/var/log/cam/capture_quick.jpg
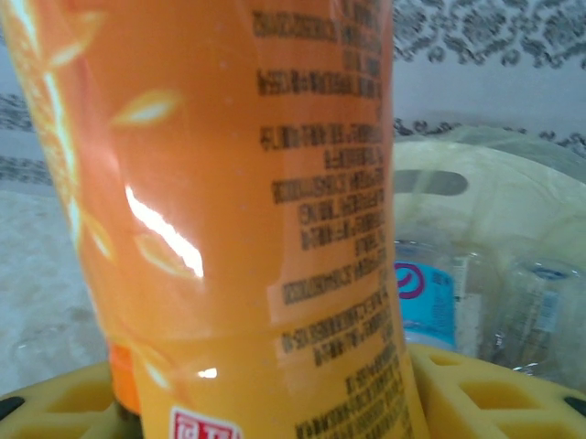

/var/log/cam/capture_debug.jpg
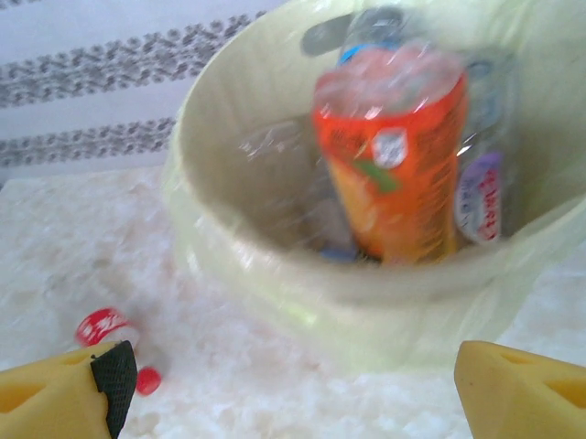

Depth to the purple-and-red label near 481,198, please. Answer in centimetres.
23.4cm
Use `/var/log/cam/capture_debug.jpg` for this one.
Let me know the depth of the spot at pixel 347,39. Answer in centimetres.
32.0cm
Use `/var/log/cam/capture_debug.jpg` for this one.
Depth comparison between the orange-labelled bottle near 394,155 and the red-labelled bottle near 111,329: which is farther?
the red-labelled bottle
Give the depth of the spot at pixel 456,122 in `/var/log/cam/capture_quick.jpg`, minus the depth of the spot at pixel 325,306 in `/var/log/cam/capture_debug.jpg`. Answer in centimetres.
20.1cm
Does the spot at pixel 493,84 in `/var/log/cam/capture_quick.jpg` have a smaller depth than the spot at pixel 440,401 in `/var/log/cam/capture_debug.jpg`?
yes
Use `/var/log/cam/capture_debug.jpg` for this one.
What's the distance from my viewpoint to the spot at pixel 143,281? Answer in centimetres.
55.0cm
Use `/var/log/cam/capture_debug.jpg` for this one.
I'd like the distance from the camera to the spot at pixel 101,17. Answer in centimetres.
44.7cm
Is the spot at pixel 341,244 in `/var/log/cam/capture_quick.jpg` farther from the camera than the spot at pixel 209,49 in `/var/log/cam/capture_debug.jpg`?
no
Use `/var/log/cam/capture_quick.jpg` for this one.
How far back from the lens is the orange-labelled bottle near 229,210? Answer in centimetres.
5.1cm
